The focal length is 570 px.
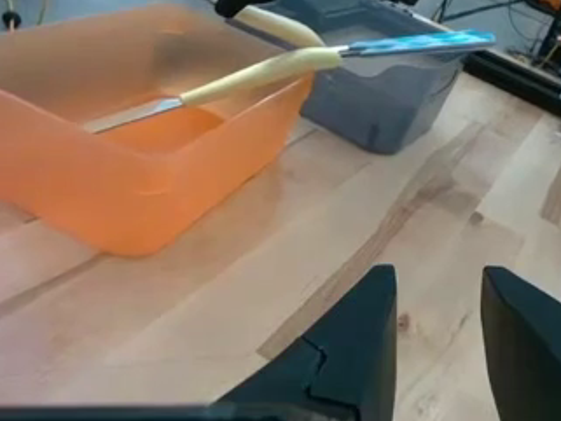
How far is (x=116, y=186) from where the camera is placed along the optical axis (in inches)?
10.67

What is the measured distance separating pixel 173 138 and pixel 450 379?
0.770 feet

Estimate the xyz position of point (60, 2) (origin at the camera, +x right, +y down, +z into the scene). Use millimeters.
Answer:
(-1084, -1050, 3056)

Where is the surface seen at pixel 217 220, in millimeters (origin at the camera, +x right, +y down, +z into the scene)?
(-35, 6, 343)

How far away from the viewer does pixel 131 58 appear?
41.6 centimetres

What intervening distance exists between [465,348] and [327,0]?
18.38 inches

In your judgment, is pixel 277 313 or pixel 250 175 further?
pixel 250 175

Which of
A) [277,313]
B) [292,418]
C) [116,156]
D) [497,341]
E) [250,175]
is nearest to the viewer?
[292,418]

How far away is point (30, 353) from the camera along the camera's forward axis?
250 millimetres

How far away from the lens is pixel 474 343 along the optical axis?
0.30 metres

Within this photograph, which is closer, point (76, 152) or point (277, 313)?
point (76, 152)

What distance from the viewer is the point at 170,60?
1.443 feet

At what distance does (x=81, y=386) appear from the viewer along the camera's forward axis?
241 mm

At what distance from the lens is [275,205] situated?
1.210ft

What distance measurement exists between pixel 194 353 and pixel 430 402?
111 mm

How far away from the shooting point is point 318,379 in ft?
0.21

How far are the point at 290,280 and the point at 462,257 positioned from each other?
4.94 inches

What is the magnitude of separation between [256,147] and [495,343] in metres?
0.28

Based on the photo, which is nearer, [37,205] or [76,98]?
[37,205]

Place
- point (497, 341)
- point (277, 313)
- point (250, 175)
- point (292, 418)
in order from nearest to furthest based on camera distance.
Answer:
1. point (292, 418)
2. point (497, 341)
3. point (277, 313)
4. point (250, 175)

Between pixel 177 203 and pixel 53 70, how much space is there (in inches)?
5.09

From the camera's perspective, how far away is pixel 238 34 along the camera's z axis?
1.356 feet

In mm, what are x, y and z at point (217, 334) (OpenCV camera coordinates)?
(-28, 57, 275)
